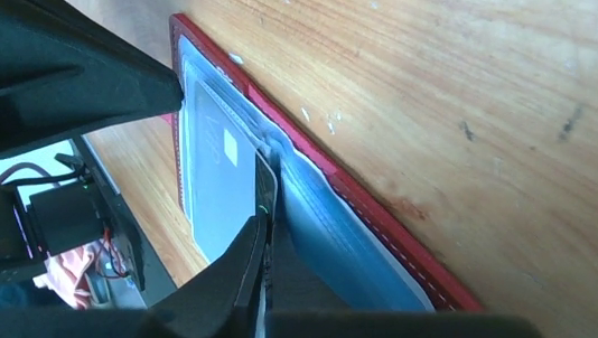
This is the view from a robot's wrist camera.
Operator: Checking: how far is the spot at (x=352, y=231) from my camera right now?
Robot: Approximately 4.6 in
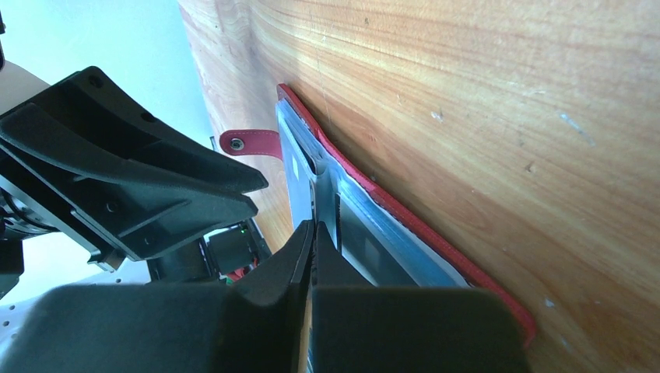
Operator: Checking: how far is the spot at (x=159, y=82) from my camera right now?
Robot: Approximately 24.1 in
